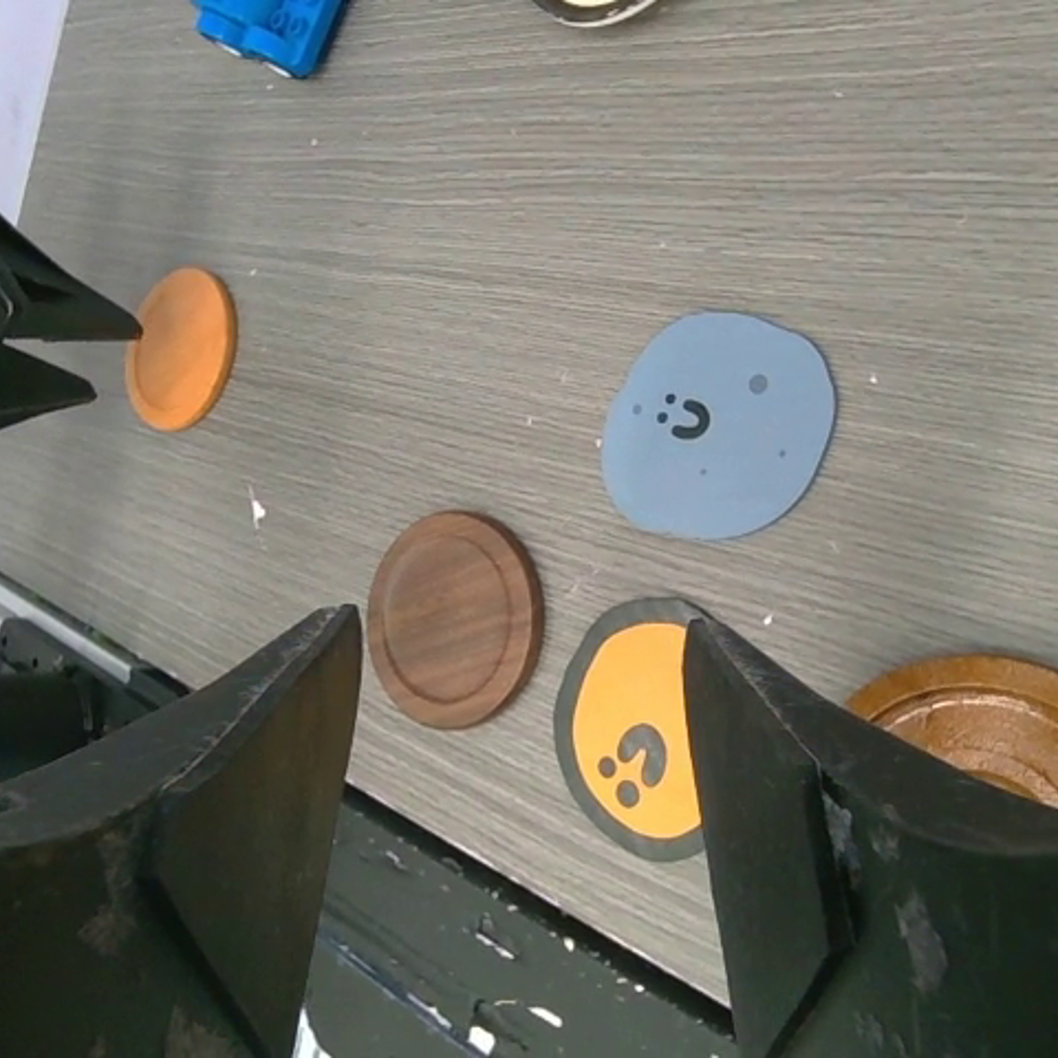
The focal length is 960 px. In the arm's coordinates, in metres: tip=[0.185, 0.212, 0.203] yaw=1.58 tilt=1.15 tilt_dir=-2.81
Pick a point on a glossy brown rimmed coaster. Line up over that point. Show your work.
Glossy brown rimmed coaster: pixel (1028, 739)
Spot straight below the gripper: (873, 667)
Gap right in the image ≈ 0.044 m
Gap up in the image ≈ -0.020 m
Image right, in the arm's axes = (cos(yaw), sin(yaw)) = (cos(1.58), sin(1.58)) = (-0.009, 1.000)
Image up, in the arm's axes = (-sin(yaw), cos(yaw)) = (-1.000, -0.009)
Move = gap right * image right + gap up * image up = 0.044 * (-0.009, 1.000) + (-0.020) * (-1.000, -0.009) = (0.020, 0.044) m
Target = tip + move = (0.185, 0.212) + (0.020, 0.044) = (0.205, 0.256) m
Distance to move = sqrt(0.020^2 + 0.044^2) = 0.048 m
Lined up before moving (within 0.02 m)? 0.048 >= 0.02, so no
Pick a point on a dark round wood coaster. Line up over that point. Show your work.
Dark round wood coaster: pixel (452, 620)
Spot straight below the gripper: (873, 667)
Gap right in the image ≈ -0.166 m
Gap up in the image ≈ 0.022 m
Image right, in the arm's axes = (cos(yaw), sin(yaw)) = (cos(1.58), sin(1.58)) = (-0.009, 1.000)
Image up, in the arm's axes = (-sin(yaw), cos(yaw)) = (-1.000, -0.009)
Move = gap right * image right + gap up * image up = -0.166 * (-0.009, 1.000) + 0.022 * (-1.000, -0.009) = (-0.021, -0.166) m
Target = tip + move = (0.185, 0.212) + (-0.021, -0.166) = (0.164, 0.046) m
Distance to move = sqrt((-0.021)^2 + (-0.166)^2) = 0.167 m
Lined up before moving (within 0.02 m)? 0.167 >= 0.02, so no
